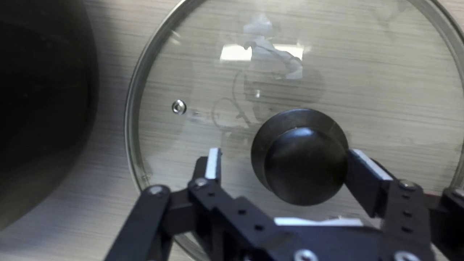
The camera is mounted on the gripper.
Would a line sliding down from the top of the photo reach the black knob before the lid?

no

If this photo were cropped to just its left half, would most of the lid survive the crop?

no

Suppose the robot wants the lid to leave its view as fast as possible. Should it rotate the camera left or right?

left

